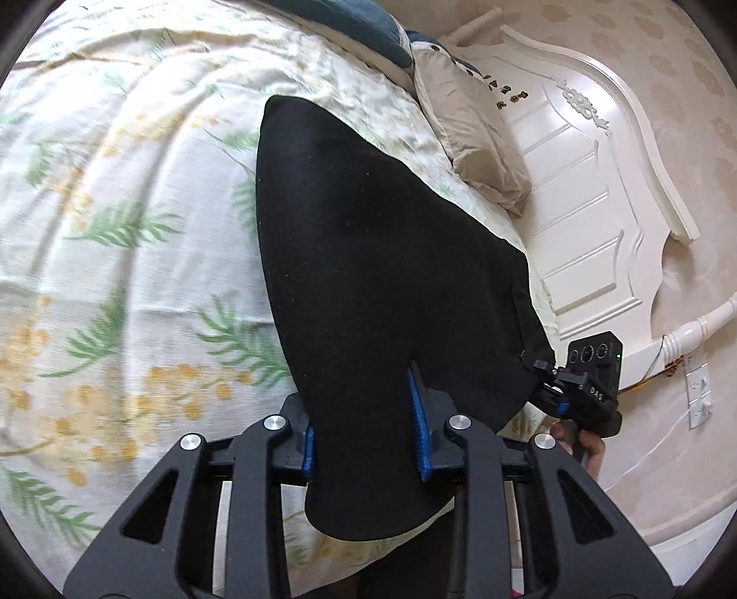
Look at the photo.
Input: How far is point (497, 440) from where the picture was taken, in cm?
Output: 7.0 cm.
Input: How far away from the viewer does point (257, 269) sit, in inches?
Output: 5.8 in.
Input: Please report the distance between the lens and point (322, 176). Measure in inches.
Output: 5.2 in.
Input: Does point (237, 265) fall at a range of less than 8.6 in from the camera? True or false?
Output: True.
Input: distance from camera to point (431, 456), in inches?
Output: 2.8 in.
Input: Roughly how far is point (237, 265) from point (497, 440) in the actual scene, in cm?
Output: 14.2 cm.
